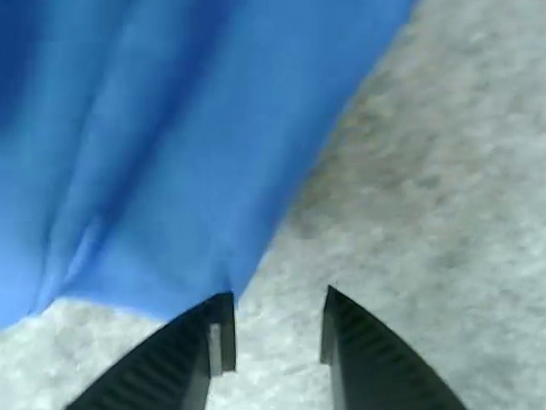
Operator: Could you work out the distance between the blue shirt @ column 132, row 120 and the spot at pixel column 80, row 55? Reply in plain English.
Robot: The Euclidean distance from the blue shirt @ column 132, row 120 to the spot at pixel column 80, row 55 measures 0.017 m.
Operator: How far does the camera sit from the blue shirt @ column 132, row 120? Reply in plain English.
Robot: The distance from the camera to the blue shirt @ column 132, row 120 comes out to 0.119 m.
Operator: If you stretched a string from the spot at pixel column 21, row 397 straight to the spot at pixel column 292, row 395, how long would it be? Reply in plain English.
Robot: The spot at pixel column 21, row 397 and the spot at pixel column 292, row 395 sit about 0.085 m from each other.
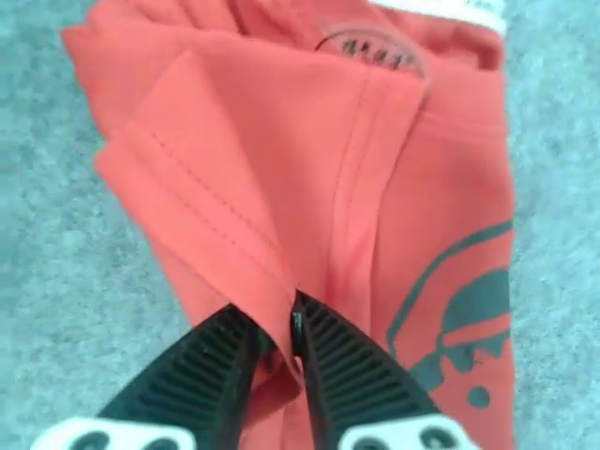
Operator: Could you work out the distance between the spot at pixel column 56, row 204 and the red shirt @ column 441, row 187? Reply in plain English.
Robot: The Euclidean distance from the spot at pixel column 56, row 204 to the red shirt @ column 441, row 187 measures 0.130 m.
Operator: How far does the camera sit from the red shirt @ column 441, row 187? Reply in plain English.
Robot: The distance from the camera to the red shirt @ column 441, row 187 comes out to 0.148 m.
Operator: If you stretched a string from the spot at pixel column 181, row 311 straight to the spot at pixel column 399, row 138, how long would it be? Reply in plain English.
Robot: The spot at pixel column 181, row 311 and the spot at pixel column 399, row 138 sit about 0.101 m from each other.
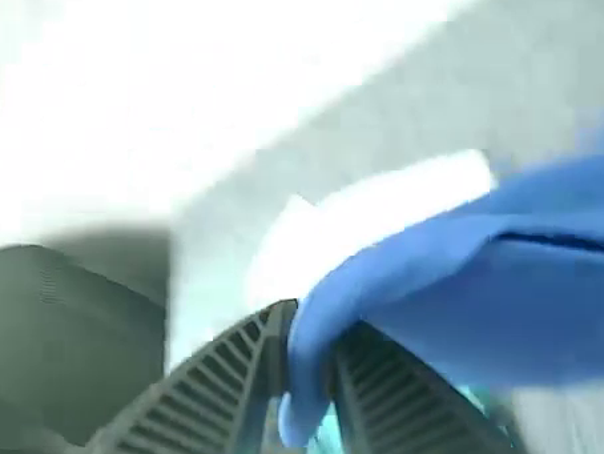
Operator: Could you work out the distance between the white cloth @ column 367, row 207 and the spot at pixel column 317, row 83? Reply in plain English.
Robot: The Euclidean distance from the white cloth @ column 367, row 207 to the spot at pixel column 317, row 83 measures 0.197 m.
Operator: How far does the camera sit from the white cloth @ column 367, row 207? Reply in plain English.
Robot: The distance from the camera to the white cloth @ column 367, row 207 comes out to 0.423 m.
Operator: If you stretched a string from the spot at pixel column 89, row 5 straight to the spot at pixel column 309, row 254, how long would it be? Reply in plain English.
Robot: The spot at pixel column 89, row 5 and the spot at pixel column 309, row 254 sit about 0.270 m from each other.
